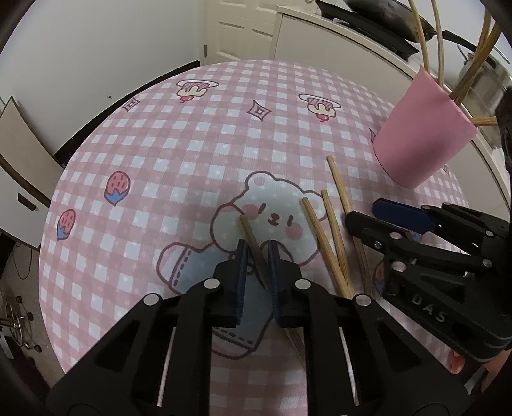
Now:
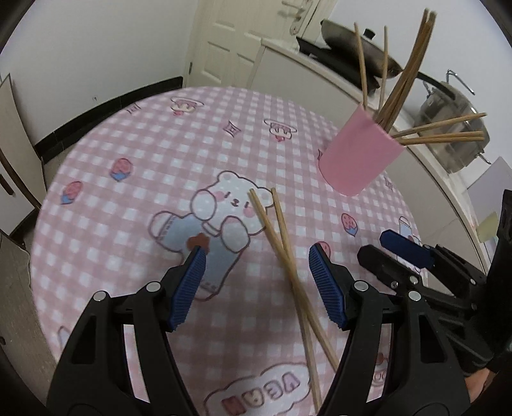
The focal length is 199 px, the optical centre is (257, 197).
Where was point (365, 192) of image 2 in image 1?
[426, 181]
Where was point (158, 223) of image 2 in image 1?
[169, 261]
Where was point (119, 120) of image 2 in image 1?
[115, 121]
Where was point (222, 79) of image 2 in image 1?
[241, 57]
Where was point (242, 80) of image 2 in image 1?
[262, 55]
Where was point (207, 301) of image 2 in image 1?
[243, 359]
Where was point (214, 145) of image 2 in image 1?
[237, 135]
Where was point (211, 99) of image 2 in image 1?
[227, 76]
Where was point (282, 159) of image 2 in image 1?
[329, 147]
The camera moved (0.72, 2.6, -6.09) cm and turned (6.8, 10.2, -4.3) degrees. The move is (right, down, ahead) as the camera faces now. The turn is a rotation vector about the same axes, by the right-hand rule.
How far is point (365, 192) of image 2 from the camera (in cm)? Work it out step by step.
Match in image 1: (426, 181)
Lens distortion: too large to triangulate
Estimated depth ~ 27.7 cm
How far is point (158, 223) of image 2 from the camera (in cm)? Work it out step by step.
Match in image 1: (169, 261)
Lens distortion: too large to triangulate
Estimated depth ~ 15.8 cm
